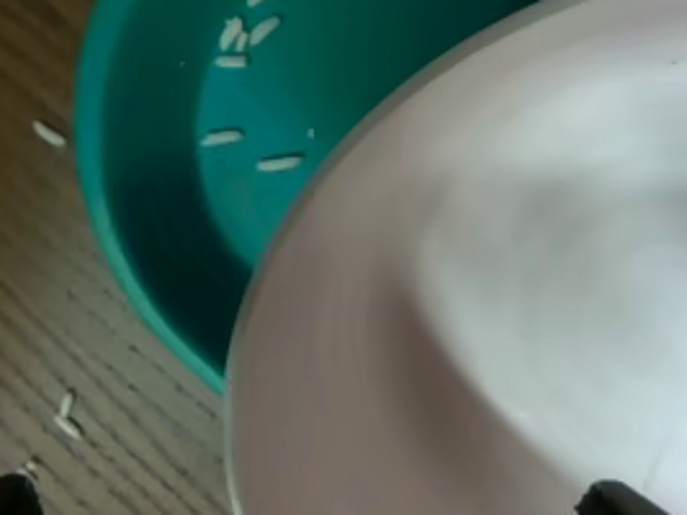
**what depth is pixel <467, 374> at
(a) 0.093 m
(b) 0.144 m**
b

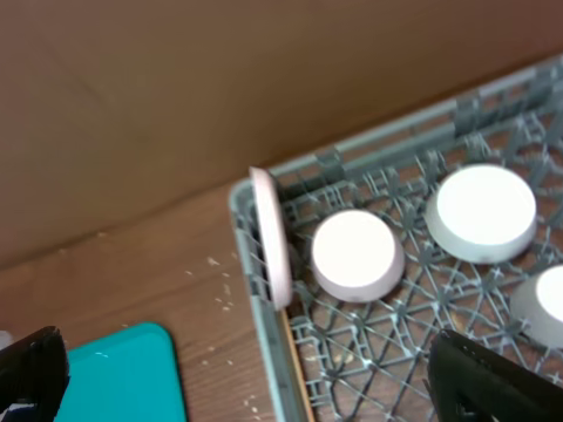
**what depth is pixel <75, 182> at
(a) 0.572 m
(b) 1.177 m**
a

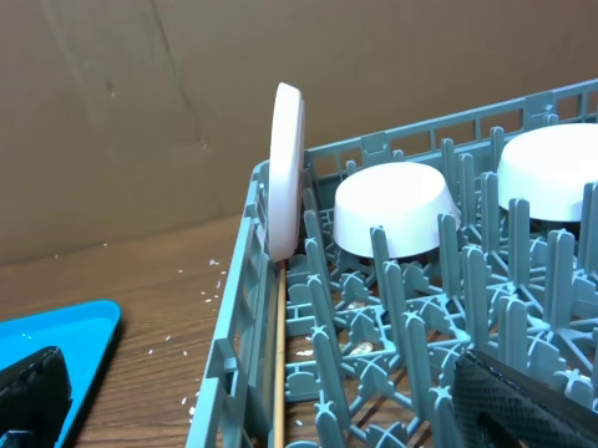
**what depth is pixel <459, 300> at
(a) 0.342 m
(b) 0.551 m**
a

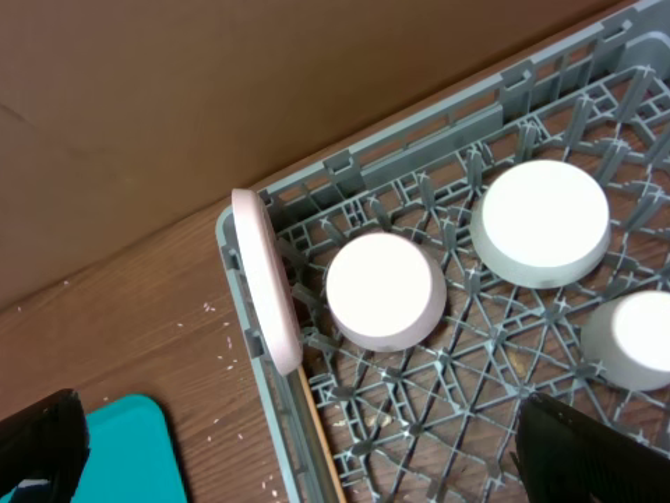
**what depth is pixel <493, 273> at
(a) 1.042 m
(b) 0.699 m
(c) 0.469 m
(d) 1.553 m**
c

